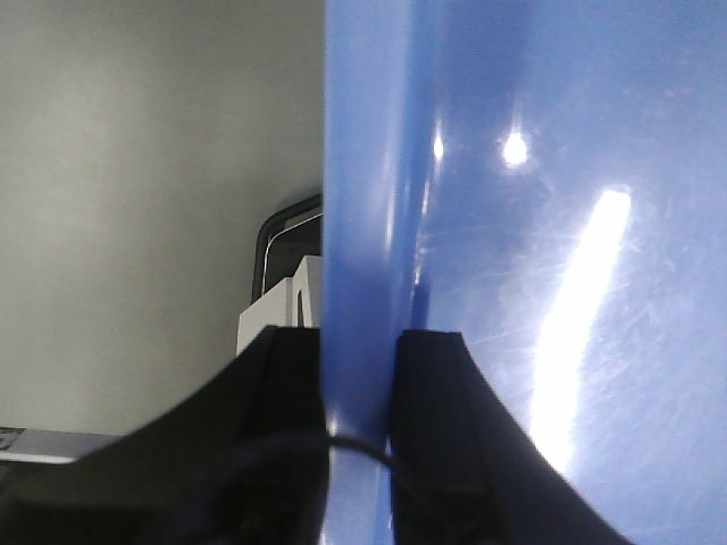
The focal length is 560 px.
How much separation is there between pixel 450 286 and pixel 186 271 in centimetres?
100.0

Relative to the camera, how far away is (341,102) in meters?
0.099

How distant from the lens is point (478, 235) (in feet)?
0.496

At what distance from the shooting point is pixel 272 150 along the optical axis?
1.043m

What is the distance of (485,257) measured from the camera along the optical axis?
153mm

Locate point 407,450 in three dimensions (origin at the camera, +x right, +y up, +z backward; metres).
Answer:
(0.008, -0.029, -0.082)

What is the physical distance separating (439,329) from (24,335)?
3.565 ft

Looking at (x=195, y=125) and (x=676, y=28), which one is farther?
(x=195, y=125)

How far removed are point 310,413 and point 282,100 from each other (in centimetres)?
98.4

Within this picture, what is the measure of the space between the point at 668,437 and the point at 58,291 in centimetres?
100.7

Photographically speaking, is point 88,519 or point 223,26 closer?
point 88,519

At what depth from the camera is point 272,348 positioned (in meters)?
0.103

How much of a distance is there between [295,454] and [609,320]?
112 millimetres

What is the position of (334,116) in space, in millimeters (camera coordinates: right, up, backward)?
(-3, 23, -99)

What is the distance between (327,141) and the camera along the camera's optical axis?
9.8 cm

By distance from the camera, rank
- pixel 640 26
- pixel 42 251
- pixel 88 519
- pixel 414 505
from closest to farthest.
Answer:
pixel 88 519 → pixel 414 505 → pixel 640 26 → pixel 42 251

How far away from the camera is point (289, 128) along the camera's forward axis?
1.055 m

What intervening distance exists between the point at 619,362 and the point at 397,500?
0.342 feet

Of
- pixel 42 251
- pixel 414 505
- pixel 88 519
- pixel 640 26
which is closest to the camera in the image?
pixel 88 519

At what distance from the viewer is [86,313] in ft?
3.320

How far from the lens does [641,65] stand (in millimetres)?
142

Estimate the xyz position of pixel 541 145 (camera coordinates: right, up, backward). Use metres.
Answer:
(0.049, 0.026, -0.146)
